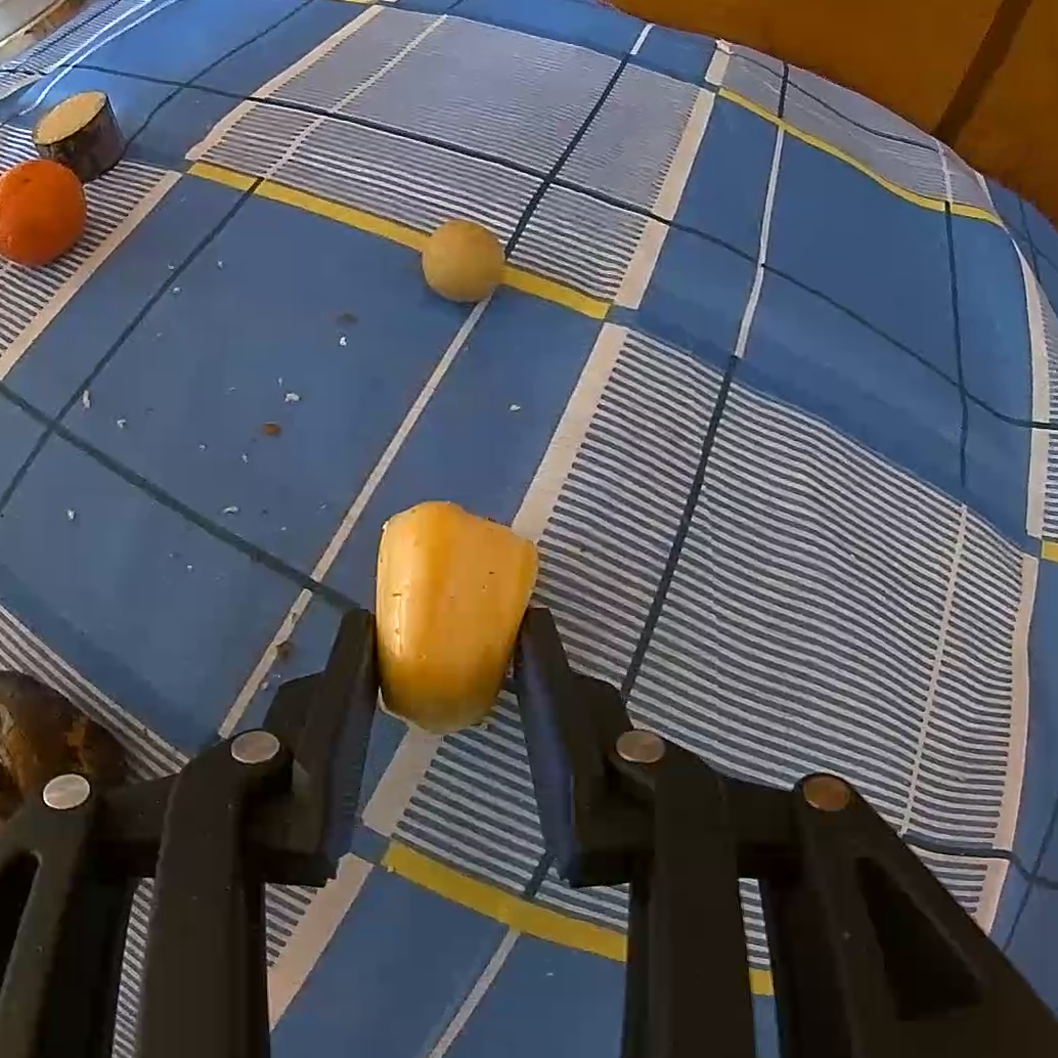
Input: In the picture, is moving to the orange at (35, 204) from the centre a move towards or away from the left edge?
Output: towards
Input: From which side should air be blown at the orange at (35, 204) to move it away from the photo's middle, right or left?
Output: right
